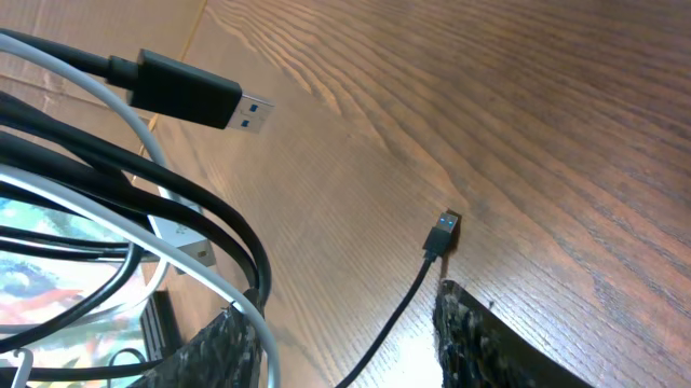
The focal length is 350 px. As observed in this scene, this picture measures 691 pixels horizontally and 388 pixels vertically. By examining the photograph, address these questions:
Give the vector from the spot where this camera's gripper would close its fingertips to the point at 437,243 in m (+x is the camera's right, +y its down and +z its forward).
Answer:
(0.065, 0.000, 0.144)

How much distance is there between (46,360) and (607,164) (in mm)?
1270

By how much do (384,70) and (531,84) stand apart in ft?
0.423

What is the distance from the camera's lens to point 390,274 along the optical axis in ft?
0.879

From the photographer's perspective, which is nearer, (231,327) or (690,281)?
(231,327)

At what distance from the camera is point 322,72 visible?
0.375m

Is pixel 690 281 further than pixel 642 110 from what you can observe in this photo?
No

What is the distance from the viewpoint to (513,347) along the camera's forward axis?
2.38 inches

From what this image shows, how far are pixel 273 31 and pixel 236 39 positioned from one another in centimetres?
10.9

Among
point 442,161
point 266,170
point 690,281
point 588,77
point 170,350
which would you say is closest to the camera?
point 690,281

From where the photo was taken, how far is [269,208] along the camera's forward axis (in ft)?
1.297

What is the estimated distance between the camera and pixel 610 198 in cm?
18.2

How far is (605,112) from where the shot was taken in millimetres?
191

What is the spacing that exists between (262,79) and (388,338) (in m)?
0.357

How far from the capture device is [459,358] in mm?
76

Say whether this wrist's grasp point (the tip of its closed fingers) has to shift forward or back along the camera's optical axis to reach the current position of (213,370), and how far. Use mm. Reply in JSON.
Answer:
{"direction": "back", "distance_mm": 37}

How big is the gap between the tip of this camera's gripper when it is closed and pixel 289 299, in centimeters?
26.2

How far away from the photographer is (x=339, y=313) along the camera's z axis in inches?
11.66

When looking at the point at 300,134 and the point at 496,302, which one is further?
the point at 300,134

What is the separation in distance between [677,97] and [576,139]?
4.5 centimetres

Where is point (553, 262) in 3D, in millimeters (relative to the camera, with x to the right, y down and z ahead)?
(118, 39, 195)

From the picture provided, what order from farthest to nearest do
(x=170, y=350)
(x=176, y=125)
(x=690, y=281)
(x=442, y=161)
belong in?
(x=176, y=125)
(x=170, y=350)
(x=442, y=161)
(x=690, y=281)

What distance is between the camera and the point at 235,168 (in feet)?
1.531

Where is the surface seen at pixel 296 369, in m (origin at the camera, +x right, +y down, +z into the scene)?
(-0.042, 0.162, 0.318)

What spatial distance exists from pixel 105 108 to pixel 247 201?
1.563 feet

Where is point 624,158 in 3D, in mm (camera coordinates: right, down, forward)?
(148, -18, 181)

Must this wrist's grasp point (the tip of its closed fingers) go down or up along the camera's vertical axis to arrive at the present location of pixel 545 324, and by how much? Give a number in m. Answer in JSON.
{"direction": "down", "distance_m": 0.038}
